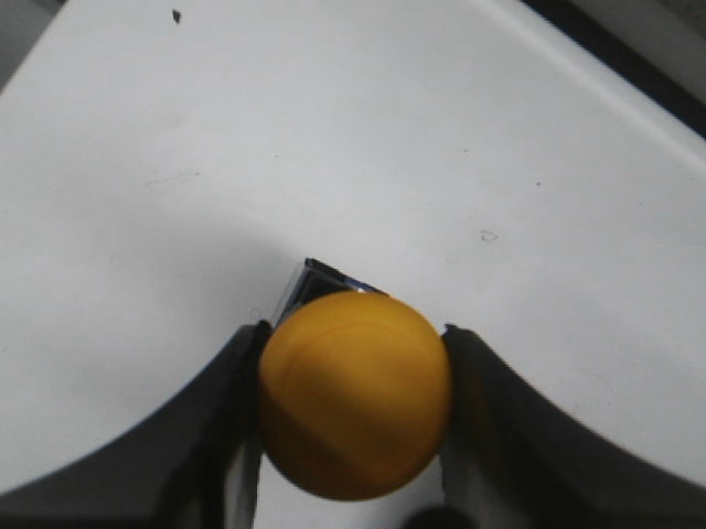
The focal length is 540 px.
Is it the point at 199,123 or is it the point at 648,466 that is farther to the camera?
the point at 199,123

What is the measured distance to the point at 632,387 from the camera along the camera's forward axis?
29.1 cm

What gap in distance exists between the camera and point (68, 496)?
0.061 metres

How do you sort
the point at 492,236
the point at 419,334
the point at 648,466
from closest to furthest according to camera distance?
the point at 648,466 < the point at 419,334 < the point at 492,236

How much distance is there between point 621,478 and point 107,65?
0.833ft

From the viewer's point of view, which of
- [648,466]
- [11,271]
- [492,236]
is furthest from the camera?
[492,236]

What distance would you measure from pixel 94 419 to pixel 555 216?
24.4 cm

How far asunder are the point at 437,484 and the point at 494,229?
0.430 feet

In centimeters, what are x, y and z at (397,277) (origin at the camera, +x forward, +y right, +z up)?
(27.0, 2.2, -1.9)

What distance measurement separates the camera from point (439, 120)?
0.276m

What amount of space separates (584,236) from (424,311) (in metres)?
0.097

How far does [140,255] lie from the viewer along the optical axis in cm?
24.7

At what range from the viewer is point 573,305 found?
0.940 ft

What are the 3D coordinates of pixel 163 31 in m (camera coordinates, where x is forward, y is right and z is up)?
(0.251, -0.088, 0.096)

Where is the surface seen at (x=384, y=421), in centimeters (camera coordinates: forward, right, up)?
(10.4, 0.6, -3.5)

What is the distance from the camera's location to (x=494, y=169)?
0.281 m

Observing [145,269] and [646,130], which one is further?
[646,130]

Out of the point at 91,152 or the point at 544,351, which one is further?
the point at 544,351

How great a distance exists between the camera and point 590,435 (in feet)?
0.258

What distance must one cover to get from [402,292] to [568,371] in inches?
3.90

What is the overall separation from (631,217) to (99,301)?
27.1cm

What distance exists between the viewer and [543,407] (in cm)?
8.8

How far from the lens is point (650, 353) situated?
0.963ft
